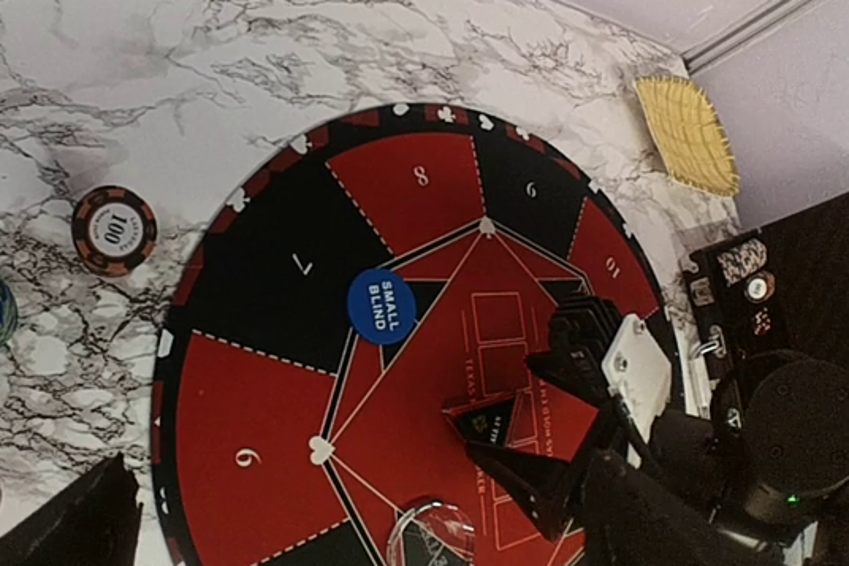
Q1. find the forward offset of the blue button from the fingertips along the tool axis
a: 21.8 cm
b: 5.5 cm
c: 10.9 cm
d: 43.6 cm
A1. a

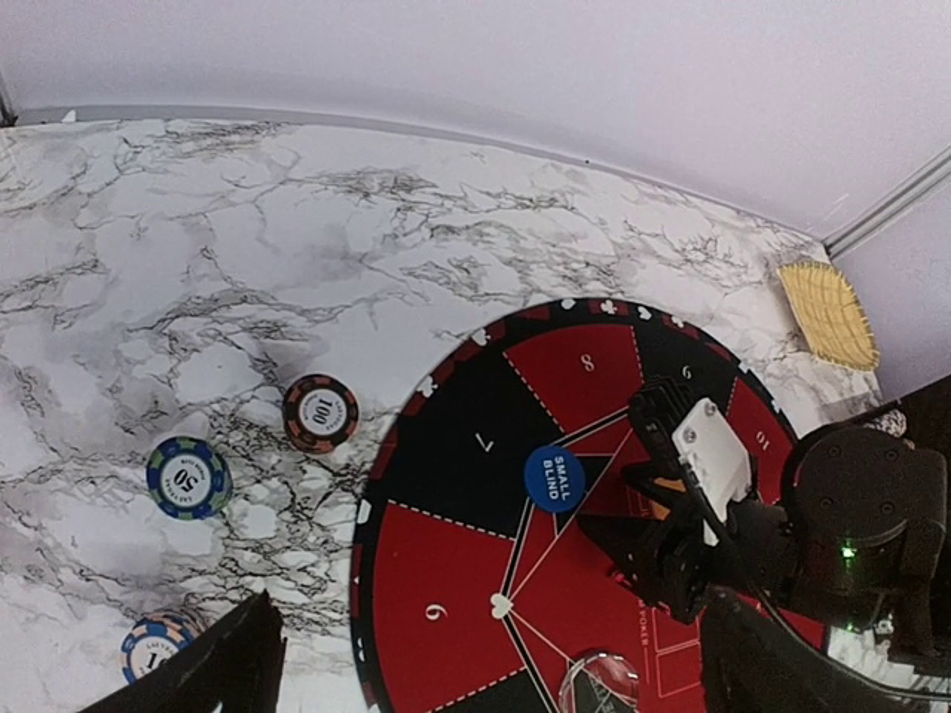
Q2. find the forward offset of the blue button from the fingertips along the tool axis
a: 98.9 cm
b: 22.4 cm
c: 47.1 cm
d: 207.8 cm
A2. b

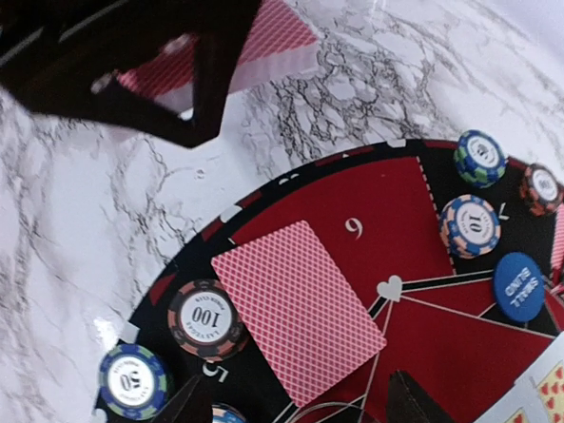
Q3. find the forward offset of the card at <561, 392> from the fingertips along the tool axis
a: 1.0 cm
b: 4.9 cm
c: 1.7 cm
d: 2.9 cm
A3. d

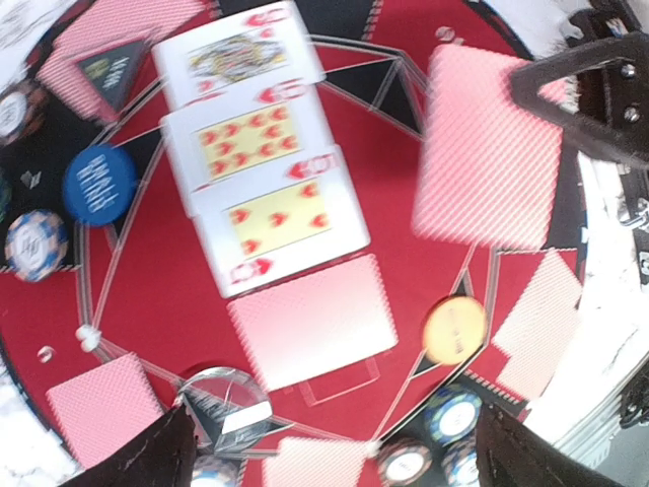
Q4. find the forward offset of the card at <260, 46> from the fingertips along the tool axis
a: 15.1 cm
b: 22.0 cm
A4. a

